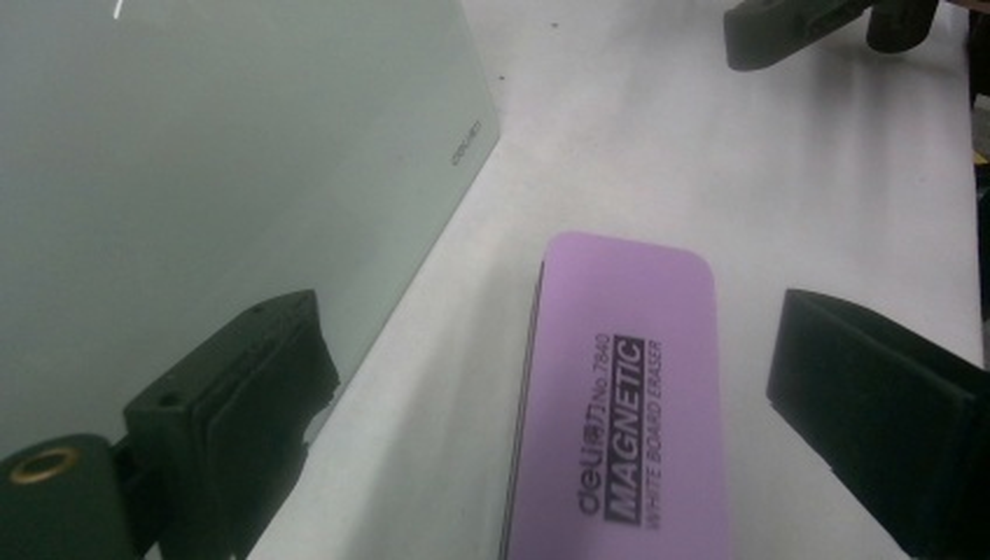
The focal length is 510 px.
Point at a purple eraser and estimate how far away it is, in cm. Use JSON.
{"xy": [617, 498], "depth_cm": 11.5}
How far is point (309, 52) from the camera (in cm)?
11.5
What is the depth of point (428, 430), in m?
0.145
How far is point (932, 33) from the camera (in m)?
0.258
